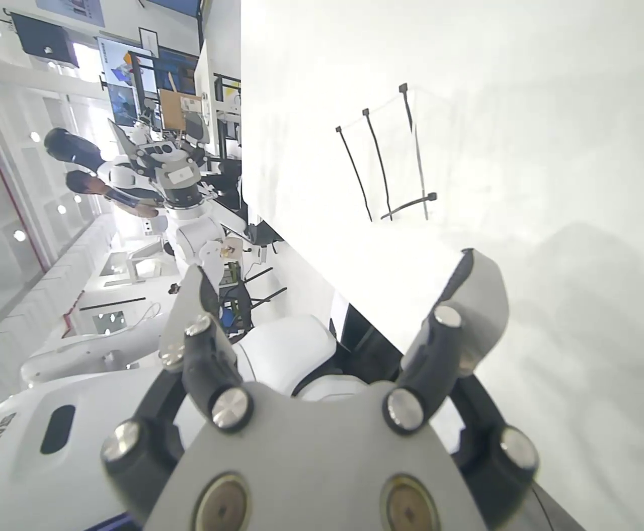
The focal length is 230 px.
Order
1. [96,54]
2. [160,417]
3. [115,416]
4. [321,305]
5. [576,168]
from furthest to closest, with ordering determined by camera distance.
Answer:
1. [96,54]
2. [321,305]
3. [115,416]
4. [576,168]
5. [160,417]

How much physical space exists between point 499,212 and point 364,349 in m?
0.739

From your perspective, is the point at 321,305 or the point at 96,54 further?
the point at 96,54

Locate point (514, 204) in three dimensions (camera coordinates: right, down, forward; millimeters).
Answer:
(112, -28, 140)

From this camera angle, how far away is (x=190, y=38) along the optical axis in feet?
11.542

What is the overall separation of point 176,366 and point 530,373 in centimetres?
19.0

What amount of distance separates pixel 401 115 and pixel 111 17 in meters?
5.127

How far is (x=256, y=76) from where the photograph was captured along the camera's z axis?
522 millimetres

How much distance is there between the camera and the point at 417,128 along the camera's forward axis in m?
0.197

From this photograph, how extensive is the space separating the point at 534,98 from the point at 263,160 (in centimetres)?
55.1

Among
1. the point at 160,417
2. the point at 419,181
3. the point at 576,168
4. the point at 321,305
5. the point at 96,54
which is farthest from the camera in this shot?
the point at 96,54

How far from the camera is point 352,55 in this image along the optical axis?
0.261 m

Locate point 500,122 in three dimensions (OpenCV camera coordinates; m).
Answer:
(0.106, -0.081, 0.144)

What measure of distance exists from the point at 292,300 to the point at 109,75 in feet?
13.465

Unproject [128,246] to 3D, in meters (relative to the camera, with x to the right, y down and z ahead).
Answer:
(-3.851, -0.059, 4.163)

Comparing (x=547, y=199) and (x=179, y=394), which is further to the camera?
(x=547, y=199)

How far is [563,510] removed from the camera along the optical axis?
0.425 ft

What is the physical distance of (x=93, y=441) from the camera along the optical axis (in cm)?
31.2

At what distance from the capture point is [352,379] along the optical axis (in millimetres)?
520

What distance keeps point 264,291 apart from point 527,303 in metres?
3.165

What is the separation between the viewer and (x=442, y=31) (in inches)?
6.76

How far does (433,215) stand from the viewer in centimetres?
19.0

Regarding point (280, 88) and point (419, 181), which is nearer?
point (419, 181)
